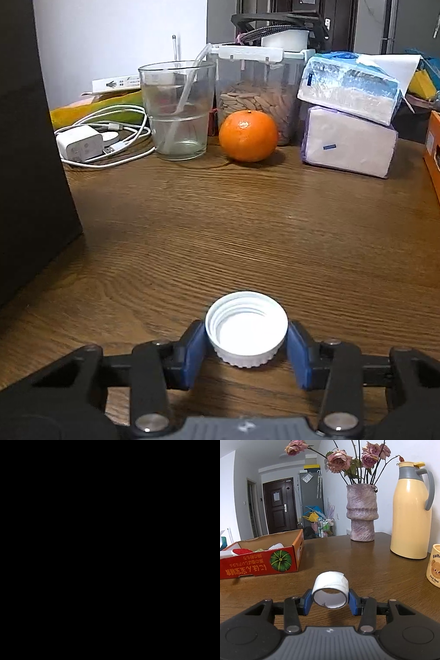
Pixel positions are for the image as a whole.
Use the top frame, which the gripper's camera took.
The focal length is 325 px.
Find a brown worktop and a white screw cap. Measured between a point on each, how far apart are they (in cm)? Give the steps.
Brown worktop: pixel (293, 238), depth ≈ 24.2 cm
White screw cap: pixel (246, 329), depth ≈ 15.8 cm
Offset in the image plane ≈ 5.9 cm
Depth offset = 24.2 - 15.8 = 8.4 cm
Distance = √(offset in the image plane² + depth offset²) = √(5.9² + 8.4²) = 10.3 cm
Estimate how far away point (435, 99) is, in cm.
174.1
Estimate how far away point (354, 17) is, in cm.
330.9
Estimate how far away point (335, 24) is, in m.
3.448
